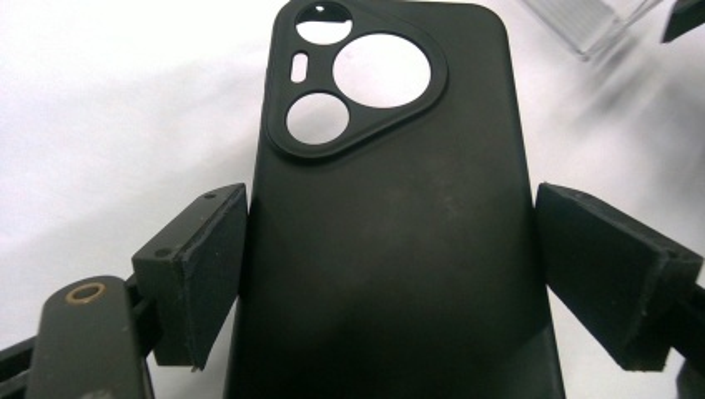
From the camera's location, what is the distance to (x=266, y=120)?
100mm

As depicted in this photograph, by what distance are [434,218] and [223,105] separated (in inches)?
4.73

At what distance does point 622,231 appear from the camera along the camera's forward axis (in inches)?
2.67

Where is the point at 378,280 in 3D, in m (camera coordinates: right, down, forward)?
(0.006, 0.019, 0.086)

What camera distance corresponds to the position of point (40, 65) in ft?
0.483

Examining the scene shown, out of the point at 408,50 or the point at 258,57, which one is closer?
the point at 258,57

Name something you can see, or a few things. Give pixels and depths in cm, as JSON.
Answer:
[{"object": "black phone case", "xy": [391, 206], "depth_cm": 9.2}]

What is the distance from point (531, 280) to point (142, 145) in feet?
0.490

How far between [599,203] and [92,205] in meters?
0.161

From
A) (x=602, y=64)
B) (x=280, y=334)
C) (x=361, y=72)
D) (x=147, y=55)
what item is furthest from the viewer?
(x=602, y=64)

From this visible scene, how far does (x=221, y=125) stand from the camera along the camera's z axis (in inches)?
6.39

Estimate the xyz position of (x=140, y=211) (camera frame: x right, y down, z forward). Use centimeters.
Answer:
(-8.2, 0.5, 13.8)

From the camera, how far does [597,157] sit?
23.8cm

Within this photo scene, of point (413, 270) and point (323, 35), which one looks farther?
point (323, 35)

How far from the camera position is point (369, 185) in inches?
3.71

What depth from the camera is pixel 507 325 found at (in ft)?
0.270

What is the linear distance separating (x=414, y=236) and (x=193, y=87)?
0.131 meters

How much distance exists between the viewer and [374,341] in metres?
0.082
